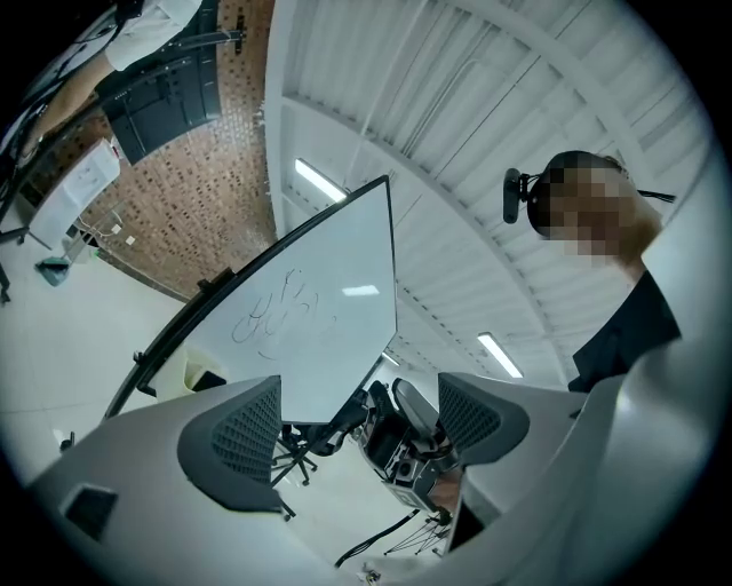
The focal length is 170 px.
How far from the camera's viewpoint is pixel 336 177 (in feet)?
6.826

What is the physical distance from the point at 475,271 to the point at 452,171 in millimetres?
1187

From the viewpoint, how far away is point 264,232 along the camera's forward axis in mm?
3229

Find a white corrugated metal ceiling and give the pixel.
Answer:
[480,137]

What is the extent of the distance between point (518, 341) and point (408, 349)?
2.912m

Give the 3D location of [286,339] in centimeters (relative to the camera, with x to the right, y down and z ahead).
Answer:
(-21.9, 14.9, 46.5)

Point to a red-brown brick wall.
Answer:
[173, 224]

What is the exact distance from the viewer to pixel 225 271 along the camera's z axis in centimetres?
27.4

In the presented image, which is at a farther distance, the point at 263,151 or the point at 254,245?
the point at 254,245

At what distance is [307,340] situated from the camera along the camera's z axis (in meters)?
0.541

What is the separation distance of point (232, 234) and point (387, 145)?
8.887 ft

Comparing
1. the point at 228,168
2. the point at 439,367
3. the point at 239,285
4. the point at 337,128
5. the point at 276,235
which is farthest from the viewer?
the point at 439,367

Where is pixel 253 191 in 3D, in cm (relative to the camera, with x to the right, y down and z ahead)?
(-170.3, -151.0, 223.1)

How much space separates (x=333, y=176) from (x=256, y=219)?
169.3 centimetres

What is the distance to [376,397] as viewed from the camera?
21.6 cm

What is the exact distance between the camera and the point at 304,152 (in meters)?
2.027

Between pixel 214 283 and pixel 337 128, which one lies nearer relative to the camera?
pixel 214 283

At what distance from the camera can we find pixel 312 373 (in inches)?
24.99

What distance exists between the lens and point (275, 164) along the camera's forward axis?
2165 mm
